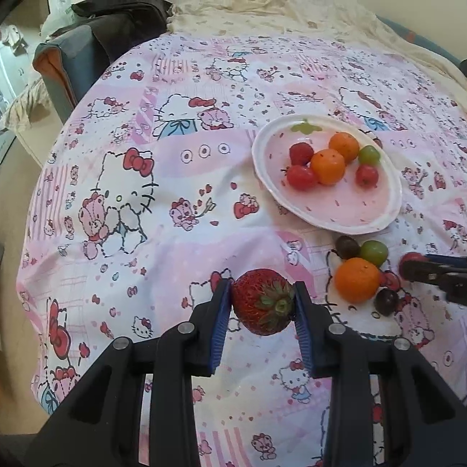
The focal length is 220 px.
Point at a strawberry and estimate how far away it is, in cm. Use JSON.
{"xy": [263, 302], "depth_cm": 9.8}
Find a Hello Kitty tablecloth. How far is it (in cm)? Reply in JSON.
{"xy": [144, 223], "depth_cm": 21.1}
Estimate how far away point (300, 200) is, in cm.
24.5
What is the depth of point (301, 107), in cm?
31.4
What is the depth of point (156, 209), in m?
0.219
